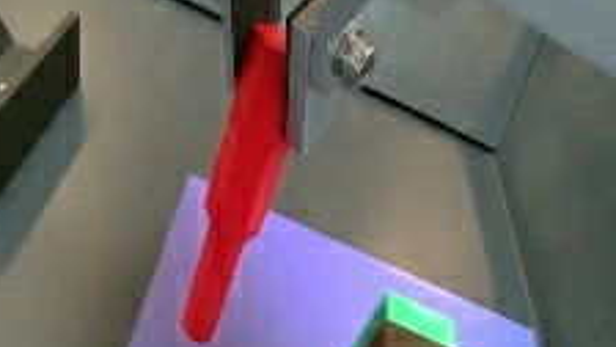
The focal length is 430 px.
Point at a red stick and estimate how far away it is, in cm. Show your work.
Position in the image: (254, 152)
Opposite edges: (214, 177), (269, 193)
Size in pixels = √((269 - 214)² + (193 - 177)²) = 57 px
Real size ≈ 2.1 cm
Distance = focal length · real size / size in pixels = 430 · 2.1 / 57 = 15.8 cm
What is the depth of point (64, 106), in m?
0.339
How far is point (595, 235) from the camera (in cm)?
33.7
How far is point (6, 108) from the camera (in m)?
0.263
